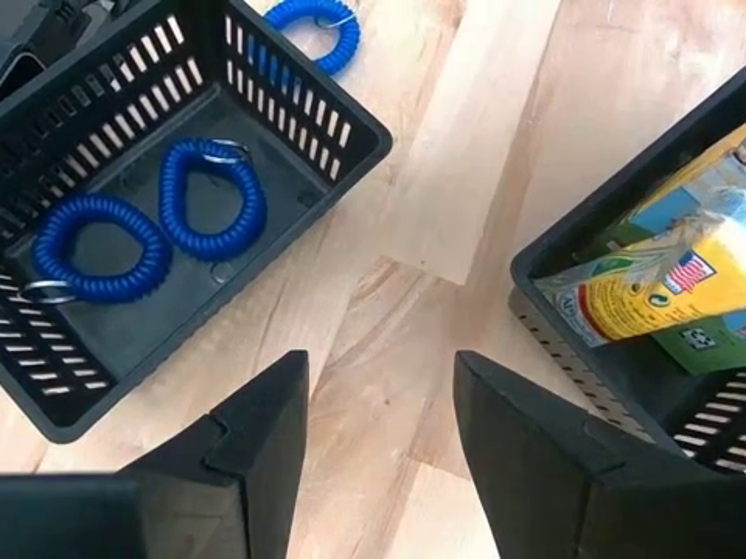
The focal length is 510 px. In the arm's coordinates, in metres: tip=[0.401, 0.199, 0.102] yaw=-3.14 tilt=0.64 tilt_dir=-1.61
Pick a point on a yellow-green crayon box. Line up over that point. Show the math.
Yellow-green crayon box: at (690, 280)
Spot straight below the gripper: (357, 396)
Offset right in the picture ≈ 0.091 m
Offset up in the picture ≈ 0.029 m
Picture right, in the arm's axes = (cos(yaw), sin(yaw)) = (cos(-3.14), sin(-3.14)) = (-1.000, -0.002)
Picture up, in the arm's axes = (-sin(yaw), cos(yaw)) = (0.002, -1.000)
Move = offset right × picture right + offset up × picture up = 0.091 × (-1.000, -0.002) + 0.029 × (0.002, -1.000) = (-0.091, -0.029) m
New position = tip + move = (0.401, 0.199) + (-0.091, -0.029) = (0.310, 0.170) m
Length of the move = √((-0.091)² + (-0.029)²) = 0.096 m
Lined up to begin with (within 0.02 m)? 0.096 ≥ 0.02, so no
